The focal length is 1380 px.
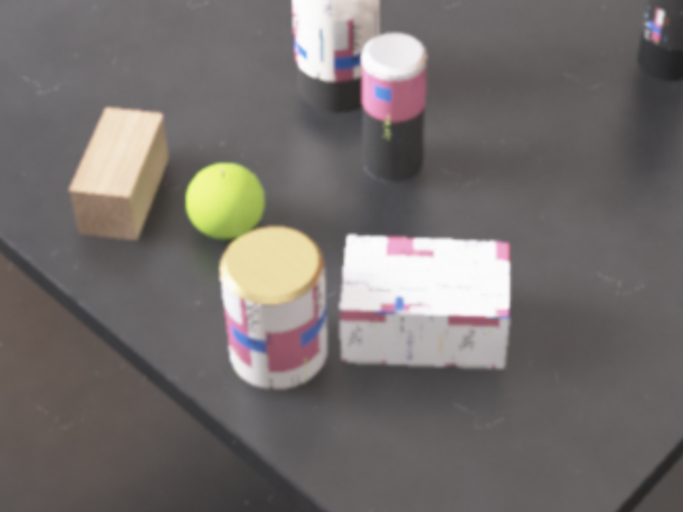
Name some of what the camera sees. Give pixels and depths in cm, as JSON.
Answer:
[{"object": "block", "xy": [119, 173], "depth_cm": 116.9}, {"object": "box", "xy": [425, 302], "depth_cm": 105.3}, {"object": "can", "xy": [394, 107], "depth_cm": 115.6}]

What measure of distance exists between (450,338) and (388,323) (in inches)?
1.98

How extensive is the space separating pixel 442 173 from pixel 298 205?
0.132 m

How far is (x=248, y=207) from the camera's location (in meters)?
1.155

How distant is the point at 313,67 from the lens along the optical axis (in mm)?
1258

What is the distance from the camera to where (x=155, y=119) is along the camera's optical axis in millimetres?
1212

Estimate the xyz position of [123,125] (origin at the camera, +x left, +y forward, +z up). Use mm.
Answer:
(185, 1207, 112)

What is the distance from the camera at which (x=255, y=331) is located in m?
1.031

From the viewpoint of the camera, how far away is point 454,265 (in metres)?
1.077

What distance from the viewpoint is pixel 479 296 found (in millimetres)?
1055

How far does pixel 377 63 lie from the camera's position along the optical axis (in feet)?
3.718

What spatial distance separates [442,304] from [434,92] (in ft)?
1.053

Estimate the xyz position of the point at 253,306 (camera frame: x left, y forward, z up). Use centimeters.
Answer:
(6.2, 101.0, -3.6)

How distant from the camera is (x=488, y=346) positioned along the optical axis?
1071 mm
